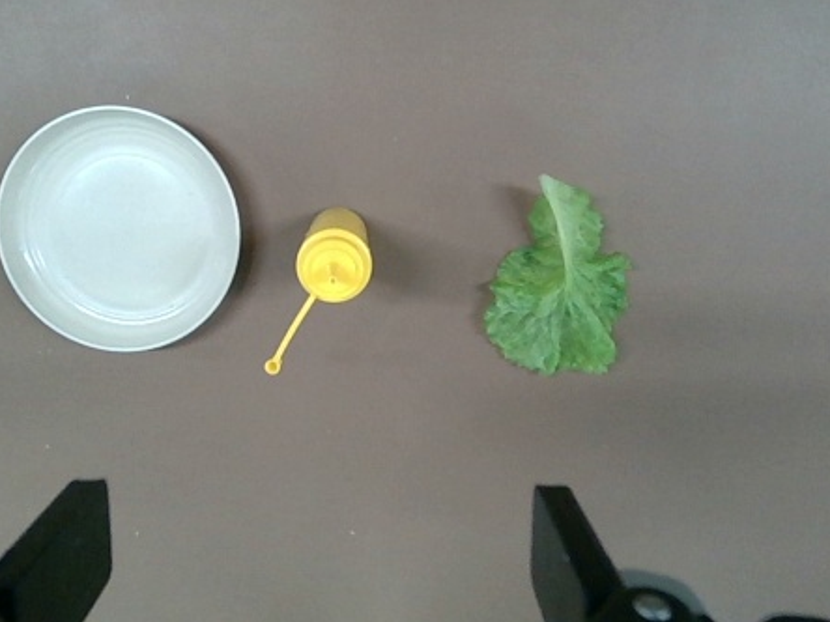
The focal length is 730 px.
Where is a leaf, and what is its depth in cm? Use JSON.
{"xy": [559, 290], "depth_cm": 57.6}
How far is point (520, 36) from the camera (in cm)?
57.0
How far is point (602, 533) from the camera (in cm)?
63.0
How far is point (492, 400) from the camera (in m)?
0.61
